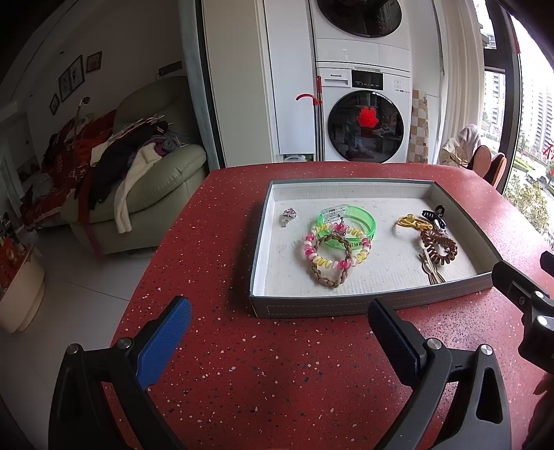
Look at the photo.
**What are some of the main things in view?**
Tray of jewellery-like items, red speckled table, armchair, stacked laundry machines, gripper fingers

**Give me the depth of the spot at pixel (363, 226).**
26.5 centimeters.

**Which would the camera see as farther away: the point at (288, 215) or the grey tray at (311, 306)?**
The point at (288, 215).

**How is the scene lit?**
Daylight from the window on the right; dimmer on the left

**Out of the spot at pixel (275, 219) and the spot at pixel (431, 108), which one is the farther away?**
The spot at pixel (431, 108).

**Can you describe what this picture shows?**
A shallow tray holding beaded loops and other small items sits on a speckled red table in a home, with black gripper fingers in the foreground and an armchair and stacked laundry machines behind.

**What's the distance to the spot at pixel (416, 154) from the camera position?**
116.7 centimeters.

